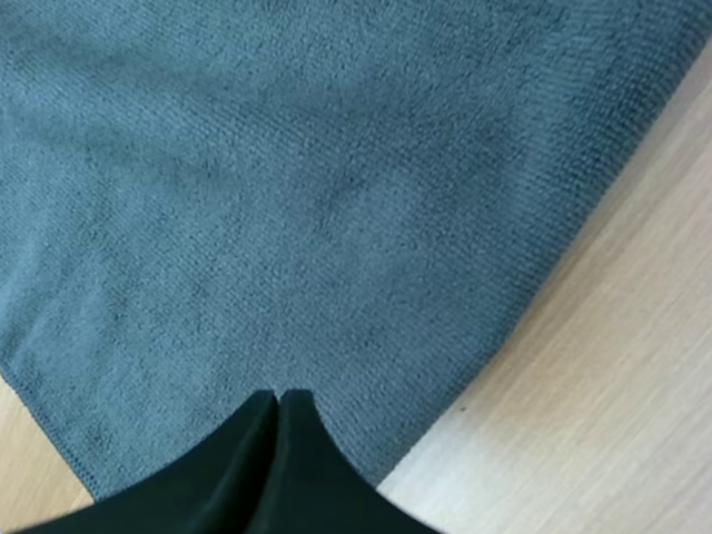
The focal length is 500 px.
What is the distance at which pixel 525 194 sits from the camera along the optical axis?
0.137 m

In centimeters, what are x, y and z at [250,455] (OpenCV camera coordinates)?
(-1.8, 3.1, 8.1)

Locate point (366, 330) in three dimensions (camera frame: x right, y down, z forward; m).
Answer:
(0.003, 0.020, 0.158)

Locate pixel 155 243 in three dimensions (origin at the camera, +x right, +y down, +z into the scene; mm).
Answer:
(-75, -9, 185)

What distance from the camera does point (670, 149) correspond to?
0.136 metres

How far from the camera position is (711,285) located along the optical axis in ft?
0.435

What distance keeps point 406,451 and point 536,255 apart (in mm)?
72

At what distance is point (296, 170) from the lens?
16.4 cm

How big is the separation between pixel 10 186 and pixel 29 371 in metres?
0.080

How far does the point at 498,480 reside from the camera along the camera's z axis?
0.150m

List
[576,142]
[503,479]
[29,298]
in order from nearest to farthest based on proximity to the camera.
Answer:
[576,142], [503,479], [29,298]

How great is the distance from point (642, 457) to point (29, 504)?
0.245 metres

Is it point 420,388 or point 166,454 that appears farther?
point 166,454

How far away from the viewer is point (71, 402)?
0.201 meters

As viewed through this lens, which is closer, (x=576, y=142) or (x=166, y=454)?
(x=576, y=142)

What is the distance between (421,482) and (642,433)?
6.5 cm

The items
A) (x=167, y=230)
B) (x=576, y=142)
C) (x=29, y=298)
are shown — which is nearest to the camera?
(x=576, y=142)

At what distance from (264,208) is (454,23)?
82mm

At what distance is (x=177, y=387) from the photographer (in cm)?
18.2

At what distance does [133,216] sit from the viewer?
0.189 meters

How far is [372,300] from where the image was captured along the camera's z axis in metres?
0.157

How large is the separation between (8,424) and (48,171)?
11.7 cm

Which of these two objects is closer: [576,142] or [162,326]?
[576,142]
